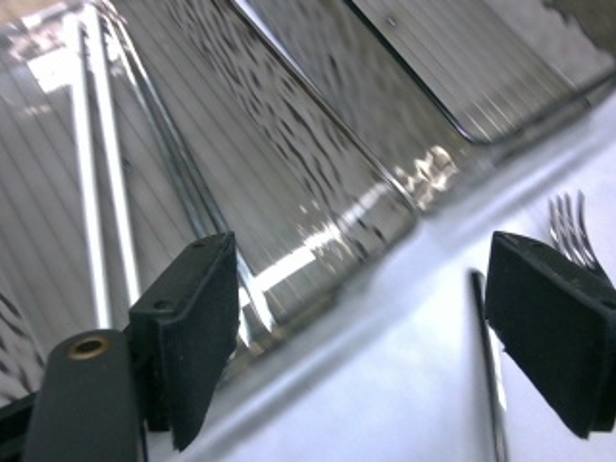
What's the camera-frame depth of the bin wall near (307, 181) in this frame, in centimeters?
23.1
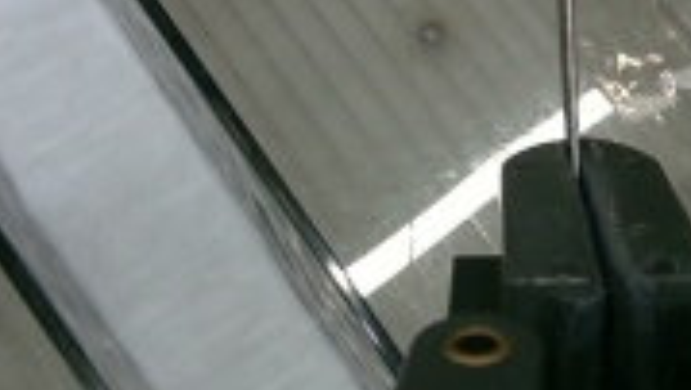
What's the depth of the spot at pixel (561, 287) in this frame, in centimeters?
7.5
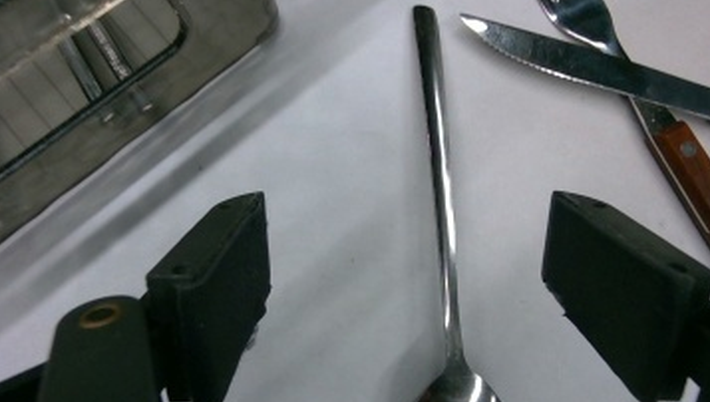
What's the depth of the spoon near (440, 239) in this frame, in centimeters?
15.6
